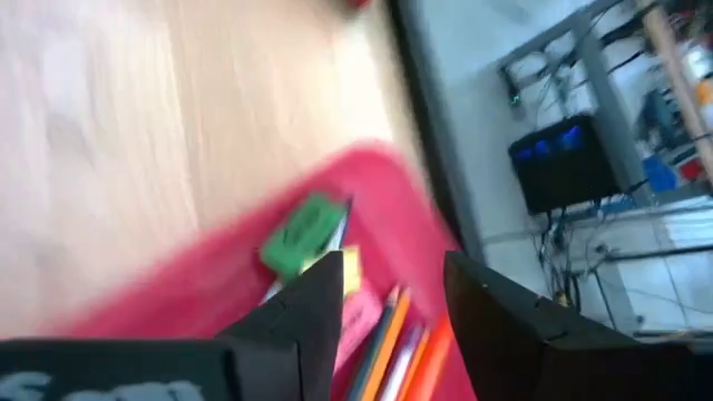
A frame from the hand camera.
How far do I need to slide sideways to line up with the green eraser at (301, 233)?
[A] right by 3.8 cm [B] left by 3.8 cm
[B] left by 3.8 cm

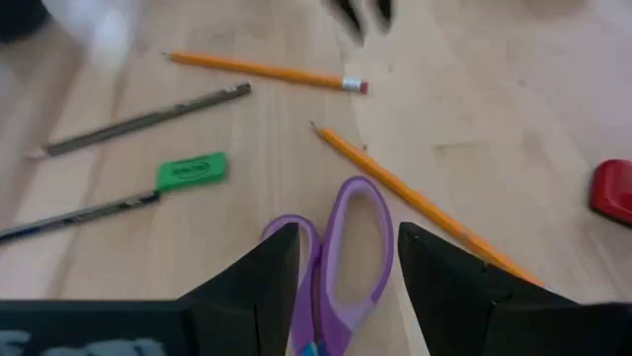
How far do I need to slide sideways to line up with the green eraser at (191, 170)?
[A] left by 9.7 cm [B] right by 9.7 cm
[A] left by 9.7 cm

